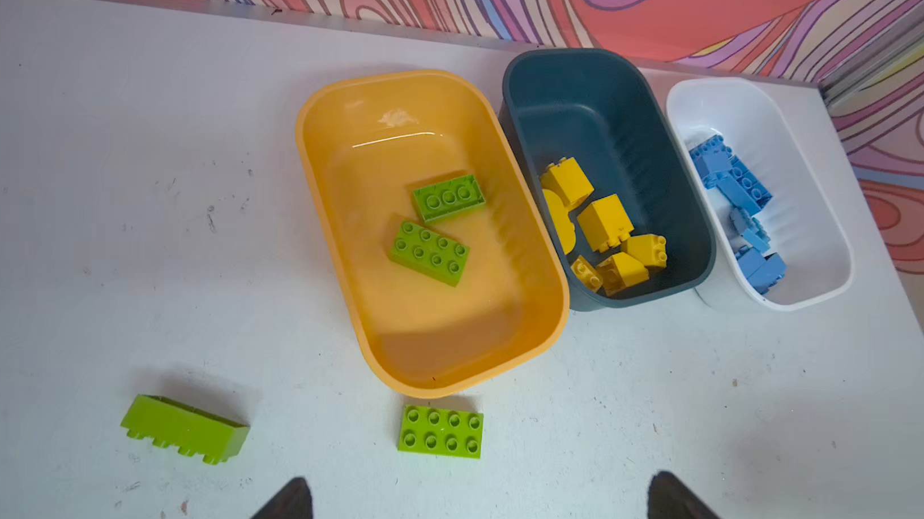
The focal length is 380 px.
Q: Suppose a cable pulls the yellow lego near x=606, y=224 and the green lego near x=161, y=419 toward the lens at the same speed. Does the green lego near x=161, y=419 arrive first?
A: yes
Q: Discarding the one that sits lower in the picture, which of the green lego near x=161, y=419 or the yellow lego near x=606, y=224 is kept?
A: the yellow lego
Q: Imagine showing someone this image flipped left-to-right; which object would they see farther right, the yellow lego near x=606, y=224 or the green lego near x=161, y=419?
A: the green lego
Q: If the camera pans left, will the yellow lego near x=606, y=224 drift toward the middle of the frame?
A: no
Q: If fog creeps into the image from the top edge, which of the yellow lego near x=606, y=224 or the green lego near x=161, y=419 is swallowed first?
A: the yellow lego
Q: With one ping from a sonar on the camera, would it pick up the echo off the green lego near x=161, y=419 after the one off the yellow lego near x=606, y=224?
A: no
